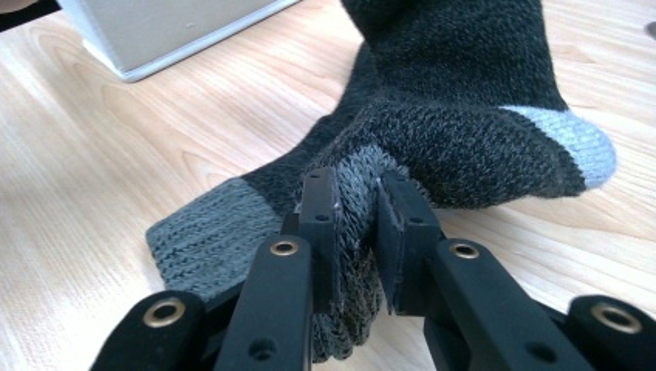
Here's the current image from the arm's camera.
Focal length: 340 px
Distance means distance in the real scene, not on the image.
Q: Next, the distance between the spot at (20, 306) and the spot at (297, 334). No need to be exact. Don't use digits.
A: Twenty centimetres.
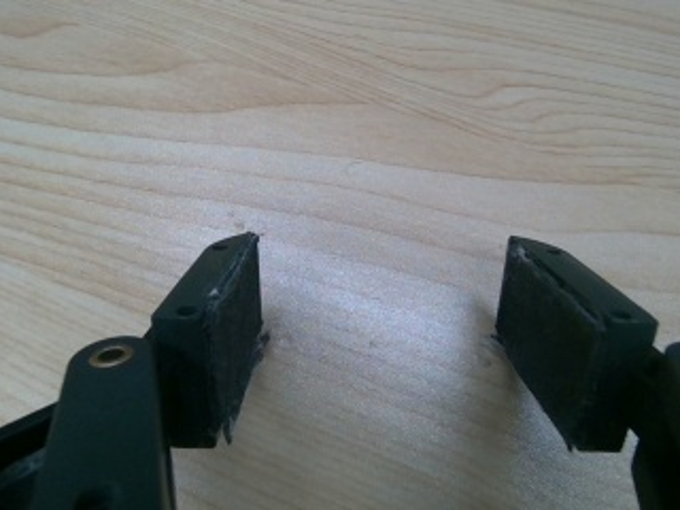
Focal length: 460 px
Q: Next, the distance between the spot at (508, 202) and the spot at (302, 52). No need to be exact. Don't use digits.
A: Nine centimetres.
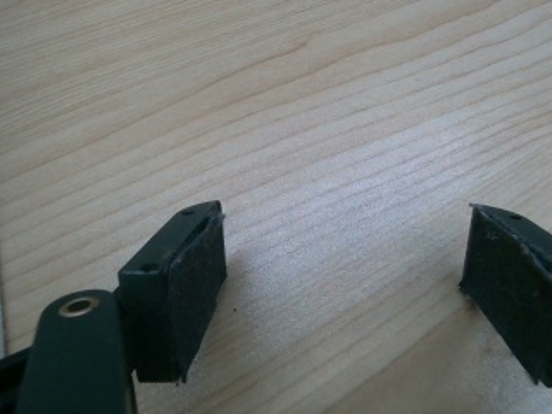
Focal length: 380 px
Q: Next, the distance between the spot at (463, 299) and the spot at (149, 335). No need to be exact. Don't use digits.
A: Thirteen centimetres.
